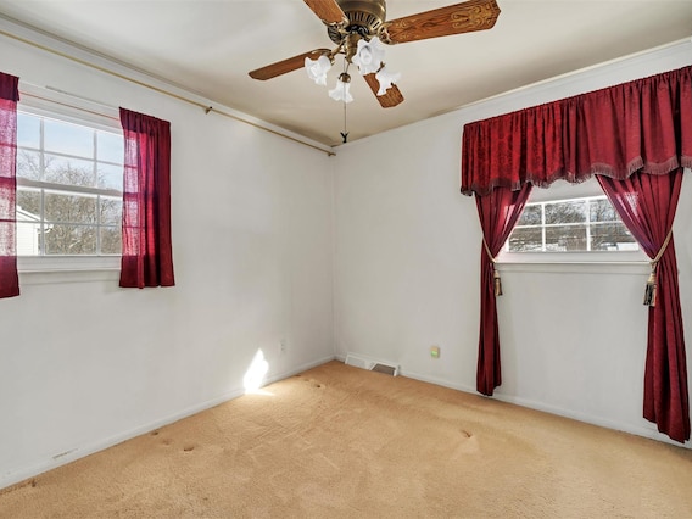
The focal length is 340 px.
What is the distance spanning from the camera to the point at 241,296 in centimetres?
312

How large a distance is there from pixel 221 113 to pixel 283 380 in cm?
261

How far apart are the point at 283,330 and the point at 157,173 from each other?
1893 millimetres

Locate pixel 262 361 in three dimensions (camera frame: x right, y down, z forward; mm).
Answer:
(-826, 998, 3289)

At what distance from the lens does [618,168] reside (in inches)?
96.4

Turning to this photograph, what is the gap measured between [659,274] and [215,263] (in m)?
3.24

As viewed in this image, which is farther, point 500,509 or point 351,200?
point 351,200

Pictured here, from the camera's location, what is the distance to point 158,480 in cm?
189

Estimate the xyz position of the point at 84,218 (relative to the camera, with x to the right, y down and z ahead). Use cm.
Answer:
(-177, -28, 221)

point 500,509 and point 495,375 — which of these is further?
point 495,375

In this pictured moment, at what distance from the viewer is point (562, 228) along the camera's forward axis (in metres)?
2.78

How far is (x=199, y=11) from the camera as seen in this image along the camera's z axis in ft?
6.03

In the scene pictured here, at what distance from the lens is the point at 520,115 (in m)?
2.84

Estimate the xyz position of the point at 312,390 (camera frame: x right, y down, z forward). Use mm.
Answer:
(-323, 1231, 3175)

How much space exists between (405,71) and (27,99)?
2.45 m

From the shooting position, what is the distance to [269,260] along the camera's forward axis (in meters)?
3.39

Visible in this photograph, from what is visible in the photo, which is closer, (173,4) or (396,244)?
(173,4)

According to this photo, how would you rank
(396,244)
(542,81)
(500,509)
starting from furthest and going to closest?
(396,244) → (542,81) → (500,509)

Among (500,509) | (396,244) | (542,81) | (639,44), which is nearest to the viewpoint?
(500,509)

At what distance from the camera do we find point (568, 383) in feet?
8.85

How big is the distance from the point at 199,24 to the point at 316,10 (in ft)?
3.41

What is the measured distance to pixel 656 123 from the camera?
7.69 feet

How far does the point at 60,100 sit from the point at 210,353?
2.07 meters
